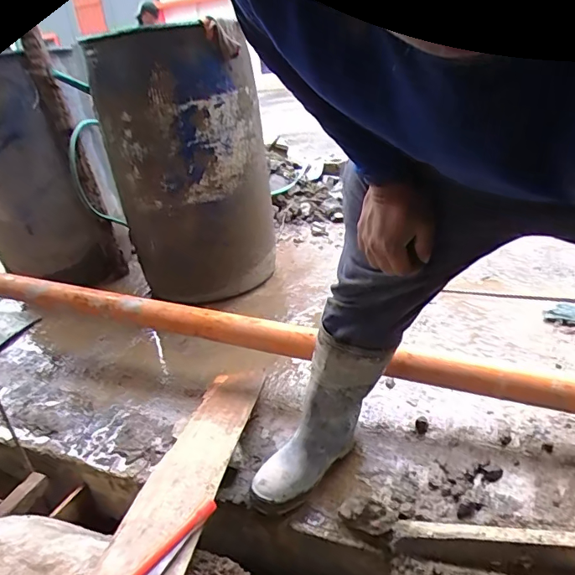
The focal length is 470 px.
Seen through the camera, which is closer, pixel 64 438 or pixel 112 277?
pixel 64 438

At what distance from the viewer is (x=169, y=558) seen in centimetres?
70.2

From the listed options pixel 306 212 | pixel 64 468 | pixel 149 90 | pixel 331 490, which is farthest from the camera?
pixel 306 212

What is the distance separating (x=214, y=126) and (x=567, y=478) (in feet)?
4.43

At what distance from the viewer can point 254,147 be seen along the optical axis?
166.9cm

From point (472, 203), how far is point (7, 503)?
1101 millimetres

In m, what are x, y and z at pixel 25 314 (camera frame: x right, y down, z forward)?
(-1.033, 0.107, 1.857)

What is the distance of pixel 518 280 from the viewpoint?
1700 millimetres

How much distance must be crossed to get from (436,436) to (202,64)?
125.5 cm

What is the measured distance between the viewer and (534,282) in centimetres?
165.9

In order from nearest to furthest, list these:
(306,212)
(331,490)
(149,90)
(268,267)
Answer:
(331,490)
(149,90)
(268,267)
(306,212)

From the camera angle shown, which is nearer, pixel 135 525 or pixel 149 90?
pixel 135 525

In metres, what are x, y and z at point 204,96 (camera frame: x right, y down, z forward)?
(-0.265, -0.606, 1.497)

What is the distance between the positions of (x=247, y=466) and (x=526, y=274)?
1240 millimetres

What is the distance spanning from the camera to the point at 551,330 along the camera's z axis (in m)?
1.35

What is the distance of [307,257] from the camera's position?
2.10 metres

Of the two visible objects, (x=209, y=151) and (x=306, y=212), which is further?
(x=306, y=212)

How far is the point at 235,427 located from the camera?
1.06m

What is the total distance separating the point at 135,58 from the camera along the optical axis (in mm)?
1412

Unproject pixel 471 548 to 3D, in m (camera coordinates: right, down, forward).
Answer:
(0.312, 0.443, 0.798)

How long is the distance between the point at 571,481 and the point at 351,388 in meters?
0.47

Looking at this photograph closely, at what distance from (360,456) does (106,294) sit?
0.85 meters

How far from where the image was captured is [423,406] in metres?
1.15
